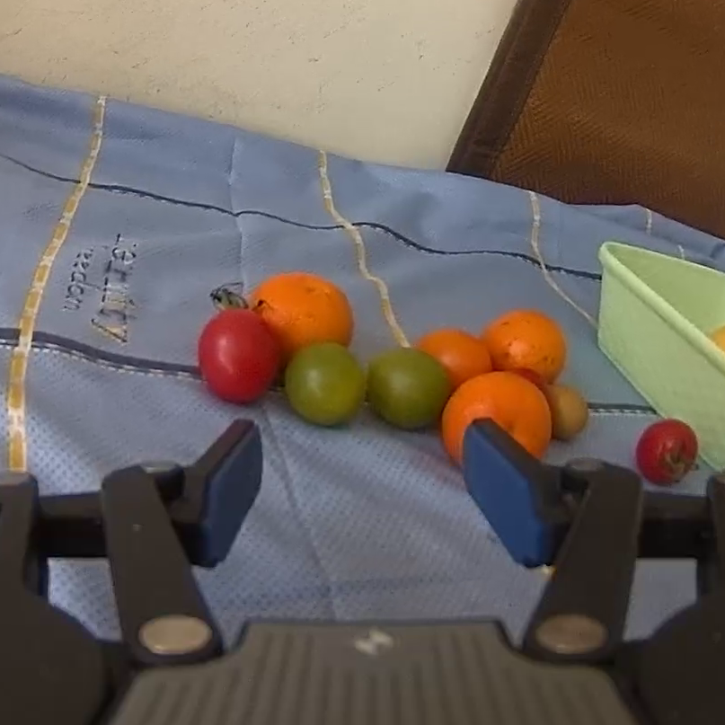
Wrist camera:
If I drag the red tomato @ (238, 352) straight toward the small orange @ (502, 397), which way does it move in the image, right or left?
right
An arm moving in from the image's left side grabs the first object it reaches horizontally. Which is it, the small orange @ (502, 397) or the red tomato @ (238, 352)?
the red tomato
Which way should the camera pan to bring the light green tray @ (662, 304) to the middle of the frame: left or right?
right
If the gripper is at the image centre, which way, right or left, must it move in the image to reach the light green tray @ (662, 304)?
right
